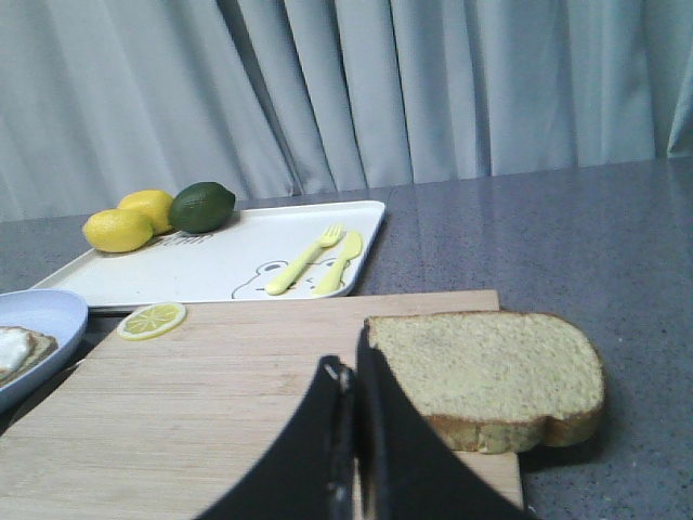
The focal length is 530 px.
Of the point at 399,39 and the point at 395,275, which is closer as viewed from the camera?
the point at 395,275

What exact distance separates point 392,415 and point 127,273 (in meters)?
0.60

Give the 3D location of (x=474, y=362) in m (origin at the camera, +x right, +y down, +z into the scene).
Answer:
(0.079, 0.069, 0.322)

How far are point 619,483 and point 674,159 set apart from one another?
58.7cm

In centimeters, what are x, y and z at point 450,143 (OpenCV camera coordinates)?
(15.6, -15.0, 77.1)

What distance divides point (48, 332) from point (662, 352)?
0.51 meters

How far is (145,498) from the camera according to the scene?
28.6 centimetres

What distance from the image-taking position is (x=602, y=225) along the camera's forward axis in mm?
554

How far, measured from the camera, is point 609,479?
0.27m

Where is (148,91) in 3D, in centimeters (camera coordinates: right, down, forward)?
(-29.5, -23.7, 81.5)

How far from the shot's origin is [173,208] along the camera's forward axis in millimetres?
709

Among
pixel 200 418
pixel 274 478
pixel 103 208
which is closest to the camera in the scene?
pixel 274 478

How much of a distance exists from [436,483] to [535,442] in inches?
9.32

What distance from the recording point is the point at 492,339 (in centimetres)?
34.0

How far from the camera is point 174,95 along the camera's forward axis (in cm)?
80.8

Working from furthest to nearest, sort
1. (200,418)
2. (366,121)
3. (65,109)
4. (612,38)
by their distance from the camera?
(65,109) → (366,121) → (612,38) → (200,418)

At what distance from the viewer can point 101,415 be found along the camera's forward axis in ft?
1.18

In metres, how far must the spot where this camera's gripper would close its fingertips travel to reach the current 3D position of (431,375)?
0.21

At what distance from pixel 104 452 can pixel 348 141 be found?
1.835 ft

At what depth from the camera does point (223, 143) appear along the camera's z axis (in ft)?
2.73

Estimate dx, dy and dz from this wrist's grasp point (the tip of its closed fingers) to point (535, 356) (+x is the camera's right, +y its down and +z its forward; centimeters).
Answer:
(11.1, 3.3, 20.2)

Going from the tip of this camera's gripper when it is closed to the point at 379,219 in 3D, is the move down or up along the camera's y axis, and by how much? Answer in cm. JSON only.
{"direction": "up", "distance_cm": 6.5}

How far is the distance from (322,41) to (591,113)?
37.5 cm

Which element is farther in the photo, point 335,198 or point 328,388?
point 335,198

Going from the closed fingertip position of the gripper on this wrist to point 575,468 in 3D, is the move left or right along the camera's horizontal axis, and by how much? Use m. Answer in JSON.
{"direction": "right", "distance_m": 0.119}

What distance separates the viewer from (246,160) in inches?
33.29

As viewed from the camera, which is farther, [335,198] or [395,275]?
[335,198]
